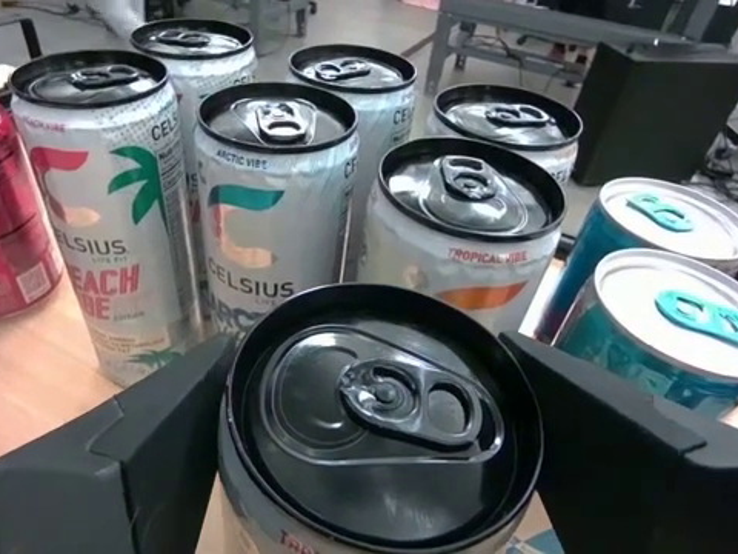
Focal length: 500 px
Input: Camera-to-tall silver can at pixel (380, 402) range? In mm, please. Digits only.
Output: 87
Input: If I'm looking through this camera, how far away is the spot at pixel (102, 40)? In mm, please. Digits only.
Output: 3037
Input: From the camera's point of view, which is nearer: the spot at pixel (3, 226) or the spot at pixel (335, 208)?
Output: spot at pixel (335, 208)
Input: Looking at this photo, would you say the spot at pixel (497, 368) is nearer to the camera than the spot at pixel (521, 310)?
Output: yes
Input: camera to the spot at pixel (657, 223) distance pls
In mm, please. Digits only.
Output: 184
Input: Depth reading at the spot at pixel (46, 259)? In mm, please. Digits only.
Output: 279
